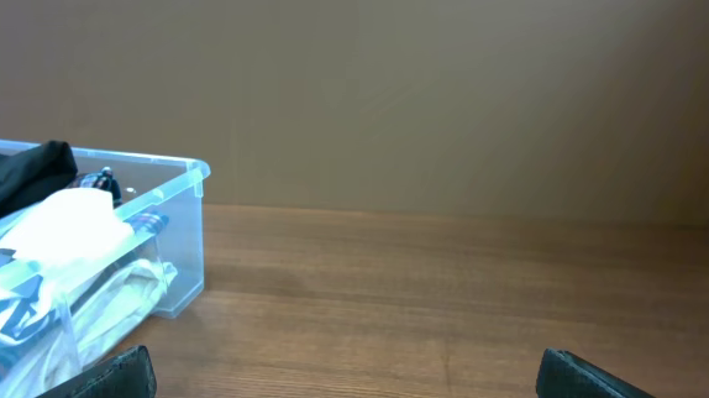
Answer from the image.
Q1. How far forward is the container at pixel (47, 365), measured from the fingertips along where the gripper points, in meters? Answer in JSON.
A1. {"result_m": 0.141}

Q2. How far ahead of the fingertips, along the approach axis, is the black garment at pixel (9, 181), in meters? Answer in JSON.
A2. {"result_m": 0.256}

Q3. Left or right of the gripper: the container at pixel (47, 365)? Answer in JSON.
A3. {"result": "left"}

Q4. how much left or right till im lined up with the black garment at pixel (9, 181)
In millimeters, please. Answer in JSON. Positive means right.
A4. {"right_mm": -305}

